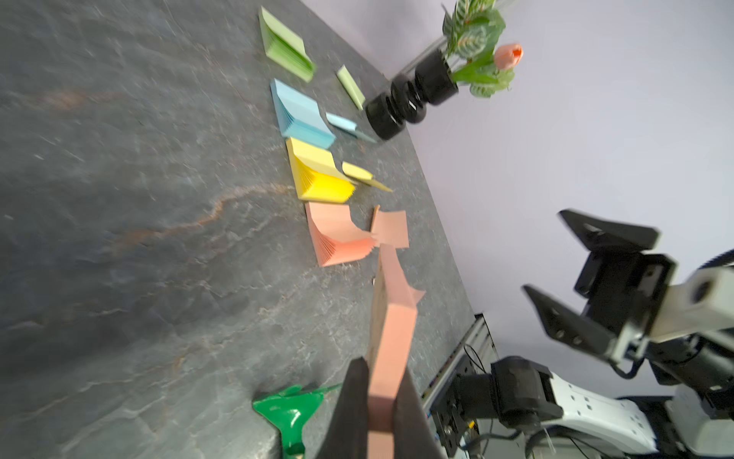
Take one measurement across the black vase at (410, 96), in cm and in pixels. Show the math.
Physical size ~ 9.8 cm
Edges: (397, 76), (424, 117)
Size in the image = sqrt((424 - 397)**2 + (117 - 76)**2) = 49 px
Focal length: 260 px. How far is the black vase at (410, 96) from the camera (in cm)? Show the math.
Distance from the camera = focal length * physical size / size in the image = 260 * 9.8 / 49 = 52.0 cm
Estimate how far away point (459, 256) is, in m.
0.732
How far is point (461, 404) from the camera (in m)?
0.418
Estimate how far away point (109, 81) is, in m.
0.201
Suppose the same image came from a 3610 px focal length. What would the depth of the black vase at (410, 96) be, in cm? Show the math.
Distance from the camera = focal length * physical size / size in the image = 3610 * 9.8 / 49 = 722.0 cm
